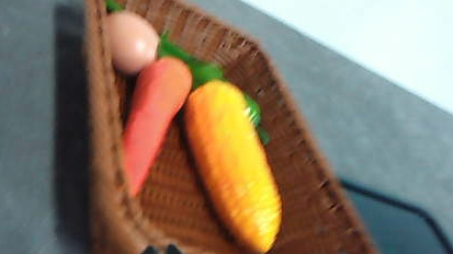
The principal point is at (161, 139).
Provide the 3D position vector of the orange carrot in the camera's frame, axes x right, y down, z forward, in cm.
0.2, -4.0, 35.4
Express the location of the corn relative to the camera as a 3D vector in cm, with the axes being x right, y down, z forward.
4.3, 0.4, 33.8
